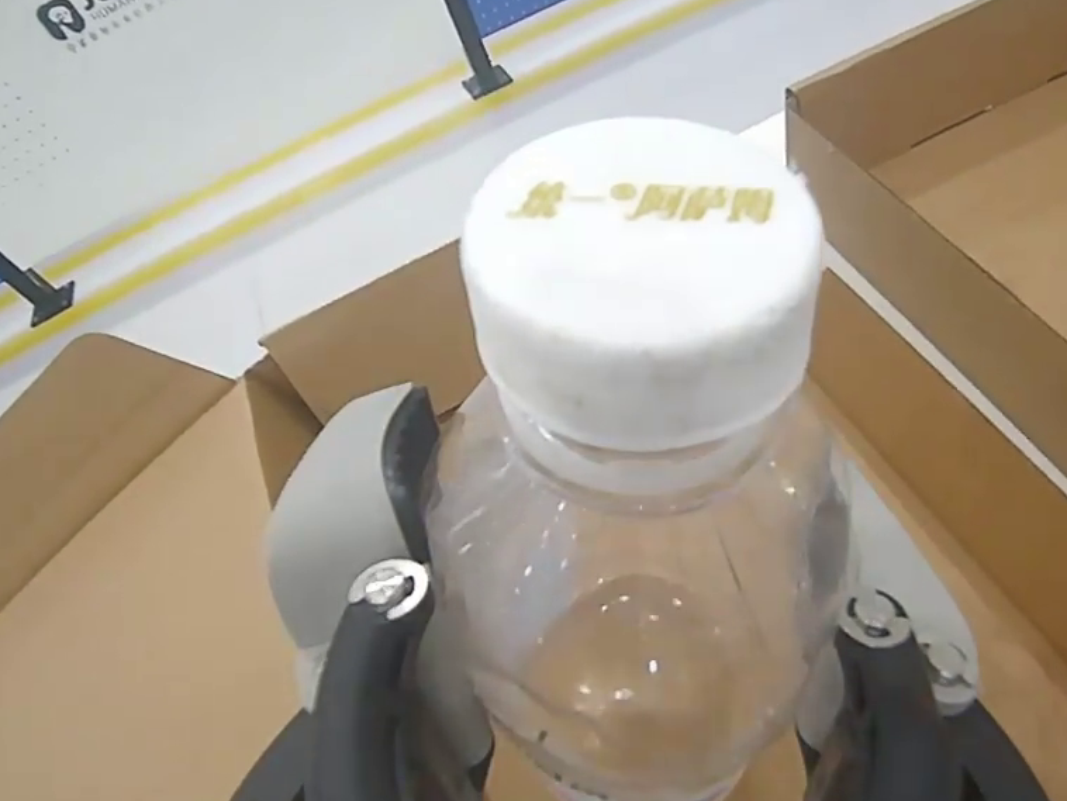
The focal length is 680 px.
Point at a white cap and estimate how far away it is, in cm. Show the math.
Position in the image: (645, 265)
Edge pixels: (466, 285), (817, 285)
Size in pixels = 817 - 466 = 351 px
Physical size: about 3.5 cm
Depth = focal length * physical size / size in pixels = 680 * 3.5 / 351 = 6.8 cm
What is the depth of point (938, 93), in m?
0.34
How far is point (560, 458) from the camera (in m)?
0.08
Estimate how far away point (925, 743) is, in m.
0.08
